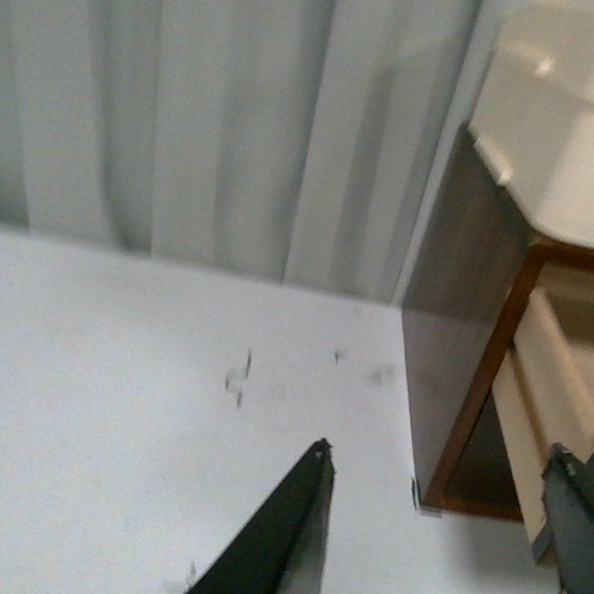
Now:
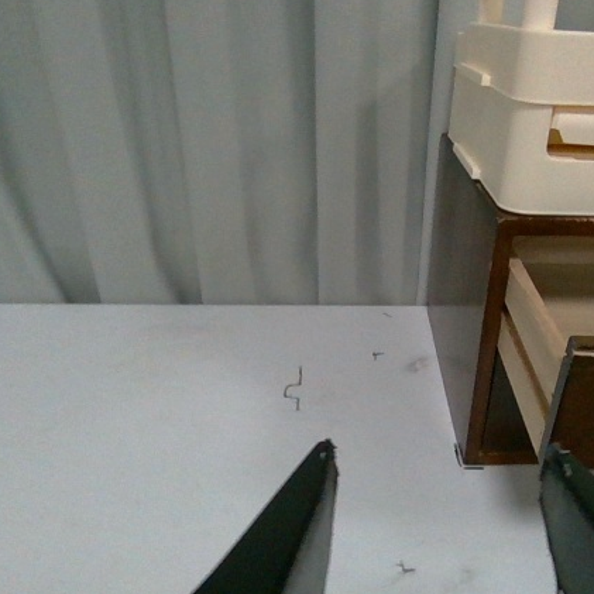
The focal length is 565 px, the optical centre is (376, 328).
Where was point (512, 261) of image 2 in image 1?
[535, 293]
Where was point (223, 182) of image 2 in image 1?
[200, 123]
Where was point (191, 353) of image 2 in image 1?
[125, 313]
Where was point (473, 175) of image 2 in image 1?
[498, 180]
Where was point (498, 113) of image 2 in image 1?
[555, 112]
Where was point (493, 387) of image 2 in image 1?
[475, 427]
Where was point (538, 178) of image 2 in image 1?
[590, 201]
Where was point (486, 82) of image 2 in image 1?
[542, 72]
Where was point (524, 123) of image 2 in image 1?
[590, 131]
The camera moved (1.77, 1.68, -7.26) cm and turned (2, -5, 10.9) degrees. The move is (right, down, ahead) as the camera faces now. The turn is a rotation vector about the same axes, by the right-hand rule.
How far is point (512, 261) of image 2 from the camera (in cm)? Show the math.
Match in image 1: (535, 293)
Lens distortion: small
Corrected for the turn = (535, 293) rotated by (-2, 5, -10.9) degrees = (581, 277)
Disparity in x = 581 - 512 = 69 px
Pixels from centre = 581 - 376 = 205 px
Depth = (focal length * move right - pixels from centre * move ahead) / disparity = (565 * 1.77 - 205 * (-7.26)) / 69 = (1000.05 - (-1488.3)) / 69 = 2488.35 / 69 = 36.1 cm
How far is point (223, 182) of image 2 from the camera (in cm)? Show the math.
Match in image 1: (200, 123)
Lens distortion: small
Corrected for the turn = (200, 123) rotated by (-2, 5, -10.9) degrees = (222, 181)
Disparity in x = 222 - 223 = -1 px, too small to triangulate
Estimated depth ≈ 60.4 cm
